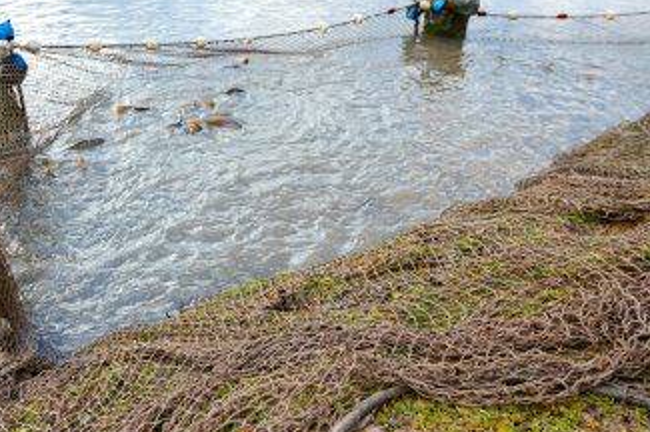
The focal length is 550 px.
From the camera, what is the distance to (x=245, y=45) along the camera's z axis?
35.2 feet

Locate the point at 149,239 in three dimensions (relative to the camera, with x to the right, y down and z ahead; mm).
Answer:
(-1958, 250, 5881)

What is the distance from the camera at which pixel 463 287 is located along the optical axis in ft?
12.8

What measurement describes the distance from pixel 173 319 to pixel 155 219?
198cm

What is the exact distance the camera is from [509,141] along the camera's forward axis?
331 inches

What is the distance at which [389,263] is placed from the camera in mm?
4471

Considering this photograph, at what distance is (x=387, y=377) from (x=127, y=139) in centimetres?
603

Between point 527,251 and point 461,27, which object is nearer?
point 527,251

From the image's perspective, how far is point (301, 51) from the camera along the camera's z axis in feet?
35.7

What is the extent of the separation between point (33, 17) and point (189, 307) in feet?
35.5

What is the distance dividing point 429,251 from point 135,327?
2.45 m

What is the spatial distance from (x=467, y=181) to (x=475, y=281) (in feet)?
11.6

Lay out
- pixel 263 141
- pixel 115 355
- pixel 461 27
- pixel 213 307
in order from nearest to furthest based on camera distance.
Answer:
pixel 115 355 < pixel 213 307 < pixel 263 141 < pixel 461 27

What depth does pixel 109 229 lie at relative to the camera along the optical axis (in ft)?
19.5

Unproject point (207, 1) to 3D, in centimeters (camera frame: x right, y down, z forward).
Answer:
(-322, -588, 1410)

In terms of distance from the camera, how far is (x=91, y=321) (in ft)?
16.0

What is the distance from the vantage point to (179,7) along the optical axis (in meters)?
13.5

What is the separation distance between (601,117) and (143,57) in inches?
324

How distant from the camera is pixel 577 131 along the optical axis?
8857mm

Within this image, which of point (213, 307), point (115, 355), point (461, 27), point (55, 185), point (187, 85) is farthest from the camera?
point (461, 27)

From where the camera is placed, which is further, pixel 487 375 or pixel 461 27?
pixel 461 27

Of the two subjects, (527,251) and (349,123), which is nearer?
(527,251)

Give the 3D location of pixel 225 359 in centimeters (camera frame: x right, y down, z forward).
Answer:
(-61, 84, 329)
